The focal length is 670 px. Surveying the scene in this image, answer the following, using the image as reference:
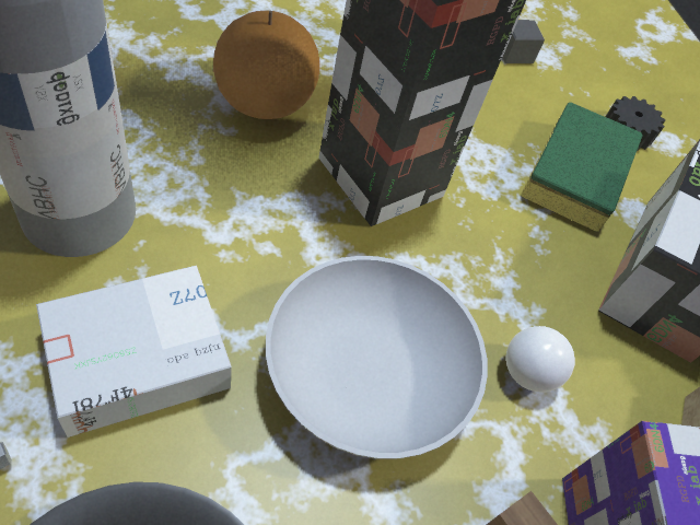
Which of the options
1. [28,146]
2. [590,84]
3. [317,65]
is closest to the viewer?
[28,146]

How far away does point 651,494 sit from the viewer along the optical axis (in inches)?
12.14

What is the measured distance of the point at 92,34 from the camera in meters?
0.318

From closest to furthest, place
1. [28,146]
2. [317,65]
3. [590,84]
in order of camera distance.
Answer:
[28,146]
[317,65]
[590,84]

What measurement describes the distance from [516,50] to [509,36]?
225 millimetres

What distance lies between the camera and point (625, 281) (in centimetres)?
43.9

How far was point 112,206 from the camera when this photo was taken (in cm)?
41.0

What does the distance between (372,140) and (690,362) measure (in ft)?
0.842

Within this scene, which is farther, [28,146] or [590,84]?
[590,84]

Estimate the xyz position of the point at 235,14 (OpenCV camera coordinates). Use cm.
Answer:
(-10.3, -22.2, 59.5)

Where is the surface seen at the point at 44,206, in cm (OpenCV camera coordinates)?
(-18.0, -3.3, 38.4)

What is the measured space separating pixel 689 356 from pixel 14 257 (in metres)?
0.444

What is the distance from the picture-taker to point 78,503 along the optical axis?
13.01 inches

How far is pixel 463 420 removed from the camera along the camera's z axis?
0.370 m

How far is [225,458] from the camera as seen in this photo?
37.0 centimetres

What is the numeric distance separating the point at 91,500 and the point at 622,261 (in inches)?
14.96

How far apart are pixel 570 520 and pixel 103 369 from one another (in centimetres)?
27.0

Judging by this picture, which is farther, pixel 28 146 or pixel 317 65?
pixel 317 65

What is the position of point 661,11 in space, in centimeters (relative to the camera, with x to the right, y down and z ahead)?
(31.5, -25.5, 70.1)

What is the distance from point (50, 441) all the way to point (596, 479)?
0.293m

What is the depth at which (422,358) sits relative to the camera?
1.382 ft

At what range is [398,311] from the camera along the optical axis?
0.432 meters
